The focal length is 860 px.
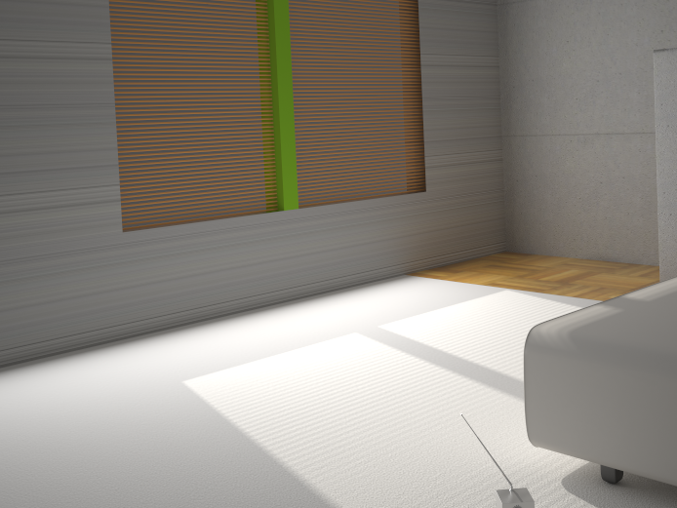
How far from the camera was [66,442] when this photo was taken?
3.79m

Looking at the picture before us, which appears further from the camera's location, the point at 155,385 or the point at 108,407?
the point at 155,385

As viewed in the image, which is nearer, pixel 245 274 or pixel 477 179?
pixel 245 274

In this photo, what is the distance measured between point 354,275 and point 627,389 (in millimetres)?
4079

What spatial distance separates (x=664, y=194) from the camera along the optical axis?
19.0 feet

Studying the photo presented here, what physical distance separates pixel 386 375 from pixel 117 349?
1.77 m

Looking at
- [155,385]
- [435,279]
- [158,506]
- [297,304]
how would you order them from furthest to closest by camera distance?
[435,279] → [297,304] → [155,385] → [158,506]

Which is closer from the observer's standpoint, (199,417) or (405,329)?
(199,417)

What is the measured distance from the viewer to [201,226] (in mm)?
5828

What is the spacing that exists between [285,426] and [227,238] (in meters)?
2.39

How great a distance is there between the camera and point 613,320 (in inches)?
124

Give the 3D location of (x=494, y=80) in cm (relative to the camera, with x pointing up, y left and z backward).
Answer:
(160, -144, -779)

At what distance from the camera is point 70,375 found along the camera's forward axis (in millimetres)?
4792

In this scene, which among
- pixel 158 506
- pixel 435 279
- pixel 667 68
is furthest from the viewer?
pixel 435 279

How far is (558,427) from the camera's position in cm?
305

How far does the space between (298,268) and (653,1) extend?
352 cm

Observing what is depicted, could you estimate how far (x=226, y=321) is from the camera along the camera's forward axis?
5.87 meters

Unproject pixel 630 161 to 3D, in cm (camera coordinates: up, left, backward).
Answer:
(76, -242, -698)

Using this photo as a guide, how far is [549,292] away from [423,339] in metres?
1.52

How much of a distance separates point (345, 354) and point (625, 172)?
3417 mm

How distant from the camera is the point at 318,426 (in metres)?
3.78

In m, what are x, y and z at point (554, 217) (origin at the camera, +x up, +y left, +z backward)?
(0.32, -1.93, -7.63)

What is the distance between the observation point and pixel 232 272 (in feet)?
19.8
